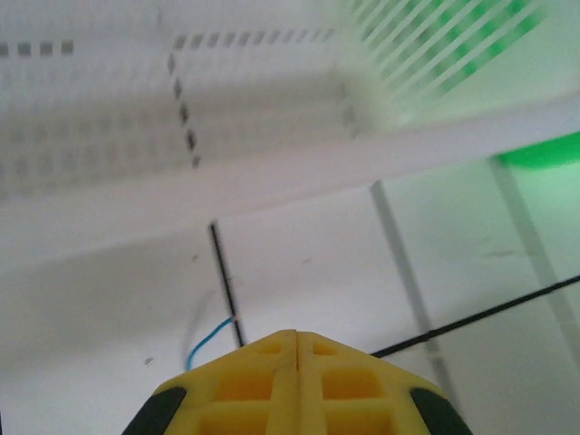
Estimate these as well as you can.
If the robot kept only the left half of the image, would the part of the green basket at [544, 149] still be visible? no
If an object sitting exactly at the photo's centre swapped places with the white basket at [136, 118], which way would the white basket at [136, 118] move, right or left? right
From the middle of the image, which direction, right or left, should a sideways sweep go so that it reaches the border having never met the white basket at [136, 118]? right
